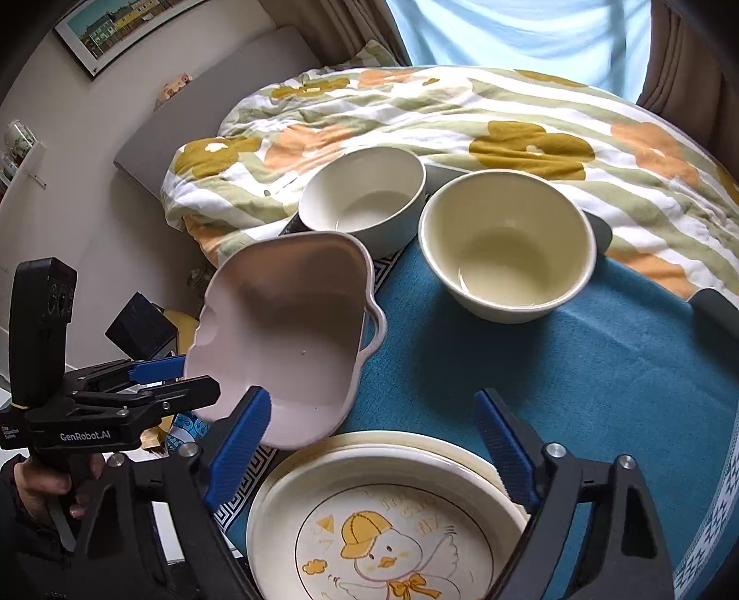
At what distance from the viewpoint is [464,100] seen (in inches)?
23.42

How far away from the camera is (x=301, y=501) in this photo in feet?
0.485

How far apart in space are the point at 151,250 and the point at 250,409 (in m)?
1.239

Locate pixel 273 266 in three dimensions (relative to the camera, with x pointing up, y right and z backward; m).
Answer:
(0.040, -0.079, -0.222)

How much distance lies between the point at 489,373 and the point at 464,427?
0.039 meters

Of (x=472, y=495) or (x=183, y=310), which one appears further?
(x=183, y=310)

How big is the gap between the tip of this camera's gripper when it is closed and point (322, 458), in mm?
51

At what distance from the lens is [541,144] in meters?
0.453

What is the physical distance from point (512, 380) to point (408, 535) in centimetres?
11.9

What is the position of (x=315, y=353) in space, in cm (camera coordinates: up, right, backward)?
(-3.1, -4.4, -22.3)

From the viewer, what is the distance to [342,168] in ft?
0.808

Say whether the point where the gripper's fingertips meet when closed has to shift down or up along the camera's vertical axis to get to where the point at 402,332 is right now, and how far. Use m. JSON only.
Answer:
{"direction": "up", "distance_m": 0.024}

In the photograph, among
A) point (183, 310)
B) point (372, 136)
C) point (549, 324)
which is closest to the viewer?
point (549, 324)

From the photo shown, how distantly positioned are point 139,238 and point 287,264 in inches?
44.07

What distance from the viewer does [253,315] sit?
0.244 m

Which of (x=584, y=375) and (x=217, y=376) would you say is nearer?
(x=584, y=375)

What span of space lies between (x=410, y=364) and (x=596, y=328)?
14.3 cm

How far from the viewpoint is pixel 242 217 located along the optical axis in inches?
23.73

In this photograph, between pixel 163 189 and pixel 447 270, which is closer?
pixel 447 270

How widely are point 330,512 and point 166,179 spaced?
103.6 centimetres

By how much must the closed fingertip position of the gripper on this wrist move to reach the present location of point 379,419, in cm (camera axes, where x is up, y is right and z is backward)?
(-3.6, 0.6, -5.8)

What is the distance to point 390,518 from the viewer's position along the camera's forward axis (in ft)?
0.444

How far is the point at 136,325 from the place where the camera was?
0.729m

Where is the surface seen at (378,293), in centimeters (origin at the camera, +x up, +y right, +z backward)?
(1.7, 0.7, -23.0)

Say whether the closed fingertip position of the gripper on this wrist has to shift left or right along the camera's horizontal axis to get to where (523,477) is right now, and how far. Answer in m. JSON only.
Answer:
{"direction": "right", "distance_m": 0.043}

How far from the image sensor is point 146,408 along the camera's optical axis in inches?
4.29

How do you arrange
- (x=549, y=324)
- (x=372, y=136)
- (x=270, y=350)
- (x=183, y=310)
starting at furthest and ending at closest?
(x=183, y=310), (x=372, y=136), (x=270, y=350), (x=549, y=324)
